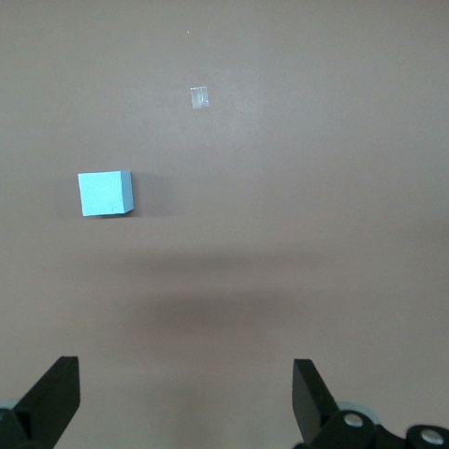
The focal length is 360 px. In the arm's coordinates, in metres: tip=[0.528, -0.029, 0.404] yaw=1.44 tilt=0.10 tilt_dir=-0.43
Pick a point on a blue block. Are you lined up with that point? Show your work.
Blue block: at (107, 192)
Going straight down, the gripper lands at: (211, 220)
Gap right in the picture ≈ -0.145 m
Gap up in the picture ≈ 0.052 m
Picture right, in the arm's axes = (cos(yaw), sin(yaw)) = (cos(1.44), sin(1.44)) = (0.130, 0.991)
Picture up, in the arm's axes = (-sin(yaw), cos(yaw)) = (-0.991, 0.130)
Move = gap right * picture right + gap up * picture up = -0.145 * (0.130, 0.991) + 0.052 * (-0.991, 0.130) = (-0.070, -0.137) m
New position = tip + move = (0.528, -0.029) + (-0.070, -0.137) = (0.458, -0.166) m
Distance to move = sqrt((-0.070)^2 + (-0.137)^2) = 0.154 m
Lined up (within 0.02 m)? 0.154 >= 0.02, so no
